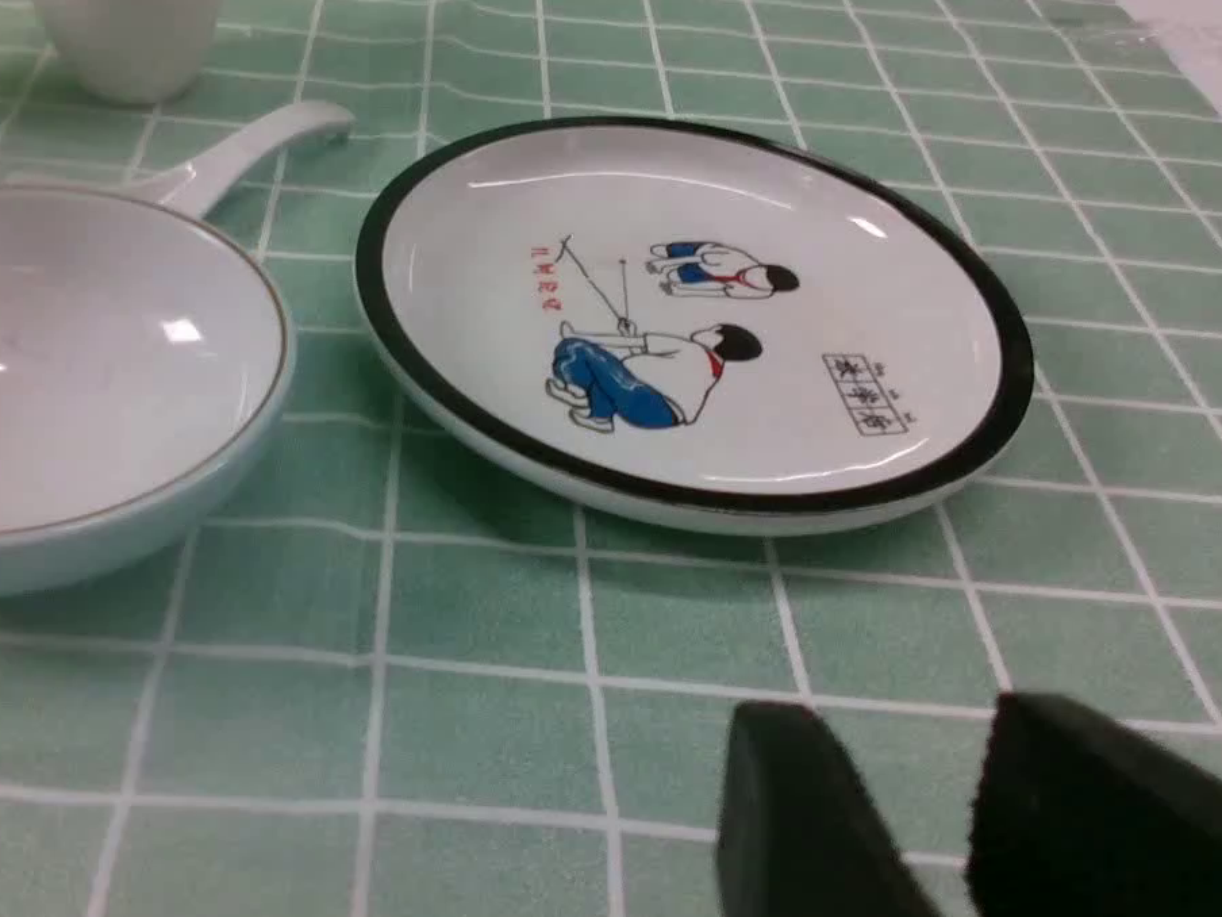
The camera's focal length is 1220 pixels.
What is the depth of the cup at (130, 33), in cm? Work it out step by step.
True span ≈ 5.6 cm
Edge pixels: (47, 33), (214, 33)
Span in pixels = 214 - 47 = 167 px
Distance from the camera = focal length × true span / span in pixels = 1220 × 5.6 / 167 = 40.9 cm
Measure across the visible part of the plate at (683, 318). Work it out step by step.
True span ≈ 18.7 cm
Edge pixels: (357, 259), (1031, 394)
Span in pixels = √((1031 - 357)² + (394 - 259)²) = 687 px
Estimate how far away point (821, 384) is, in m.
0.354
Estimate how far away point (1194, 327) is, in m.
0.403
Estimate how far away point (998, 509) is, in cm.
33.2
